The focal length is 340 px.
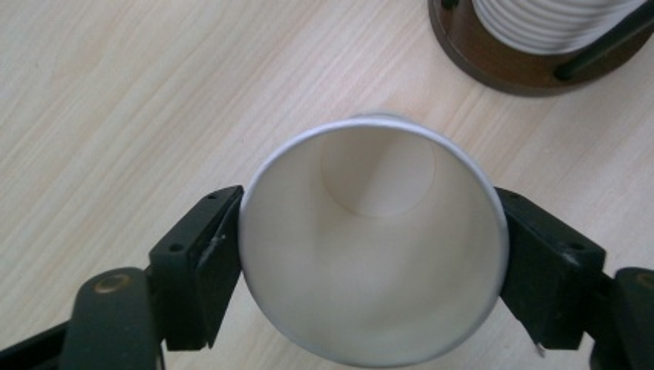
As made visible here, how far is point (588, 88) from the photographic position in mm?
166

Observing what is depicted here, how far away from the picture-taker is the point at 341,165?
13.9 cm

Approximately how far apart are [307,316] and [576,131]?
0.526 feet

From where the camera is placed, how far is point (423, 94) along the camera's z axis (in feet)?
0.561

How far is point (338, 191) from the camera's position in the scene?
0.142 meters

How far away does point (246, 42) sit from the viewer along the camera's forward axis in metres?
0.180

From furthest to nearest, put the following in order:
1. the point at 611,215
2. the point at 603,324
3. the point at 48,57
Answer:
1. the point at 48,57
2. the point at 611,215
3. the point at 603,324

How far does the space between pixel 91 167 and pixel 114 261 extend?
0.053 m

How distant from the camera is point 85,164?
0.180 m

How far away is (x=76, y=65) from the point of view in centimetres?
18.6

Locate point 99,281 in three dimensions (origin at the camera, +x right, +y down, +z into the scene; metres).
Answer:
(-0.043, 0.018, 0.063)

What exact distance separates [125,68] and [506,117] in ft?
0.672

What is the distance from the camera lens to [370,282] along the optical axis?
10.2 centimetres

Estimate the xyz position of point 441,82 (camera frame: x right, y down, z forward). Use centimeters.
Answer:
(5.9, -5.3, 17.1)

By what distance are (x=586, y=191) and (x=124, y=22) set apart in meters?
0.260

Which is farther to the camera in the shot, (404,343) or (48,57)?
(48,57)

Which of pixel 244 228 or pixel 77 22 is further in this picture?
pixel 77 22
